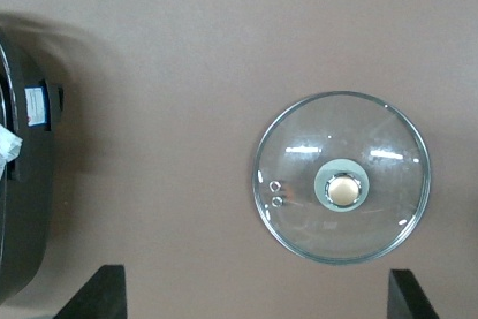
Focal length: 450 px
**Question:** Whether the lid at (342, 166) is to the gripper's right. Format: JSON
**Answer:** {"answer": true}

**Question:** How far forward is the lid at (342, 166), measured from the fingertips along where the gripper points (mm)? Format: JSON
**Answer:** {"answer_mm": 420}

